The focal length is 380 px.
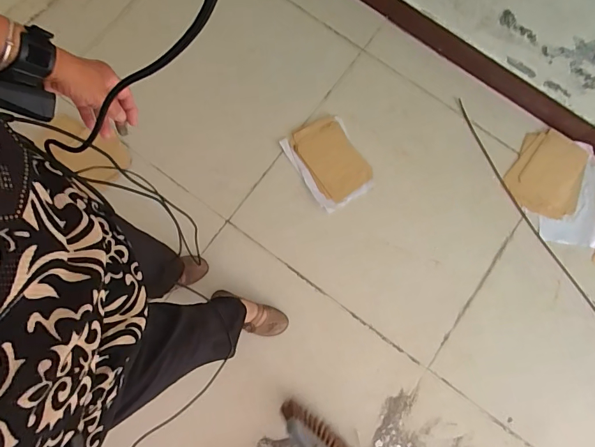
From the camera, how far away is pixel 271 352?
1.258 meters

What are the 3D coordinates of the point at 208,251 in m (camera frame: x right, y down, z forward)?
(-0.308, 0.096, 1.301)

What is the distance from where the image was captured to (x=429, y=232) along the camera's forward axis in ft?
4.183

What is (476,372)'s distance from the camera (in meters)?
1.230

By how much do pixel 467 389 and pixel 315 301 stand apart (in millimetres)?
561

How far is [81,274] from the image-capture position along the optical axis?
0.283m

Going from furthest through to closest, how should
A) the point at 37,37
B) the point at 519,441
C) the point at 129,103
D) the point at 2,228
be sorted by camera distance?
the point at 519,441
the point at 129,103
the point at 37,37
the point at 2,228

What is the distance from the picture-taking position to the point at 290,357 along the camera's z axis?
125.5 centimetres

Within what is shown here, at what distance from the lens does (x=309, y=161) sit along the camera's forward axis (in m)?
1.398

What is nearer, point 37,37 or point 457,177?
point 37,37

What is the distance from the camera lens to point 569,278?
4.296 feet

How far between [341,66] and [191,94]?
0.614 meters

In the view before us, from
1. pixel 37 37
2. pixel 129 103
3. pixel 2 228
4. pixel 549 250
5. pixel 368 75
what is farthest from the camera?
pixel 368 75

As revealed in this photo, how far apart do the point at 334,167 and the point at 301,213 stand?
0.712 feet

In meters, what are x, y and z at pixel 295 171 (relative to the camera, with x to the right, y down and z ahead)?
(-0.006, -0.189, 1.369)

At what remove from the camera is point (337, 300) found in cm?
127.3

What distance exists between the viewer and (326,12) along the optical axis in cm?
163.7

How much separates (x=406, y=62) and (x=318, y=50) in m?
0.371

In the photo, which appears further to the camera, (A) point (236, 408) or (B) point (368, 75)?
(B) point (368, 75)

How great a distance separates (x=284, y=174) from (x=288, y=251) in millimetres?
285

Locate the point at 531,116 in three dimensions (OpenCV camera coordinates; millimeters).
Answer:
(902, -412, 1452)

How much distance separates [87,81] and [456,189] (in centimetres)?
120.1

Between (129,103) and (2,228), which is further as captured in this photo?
(129,103)
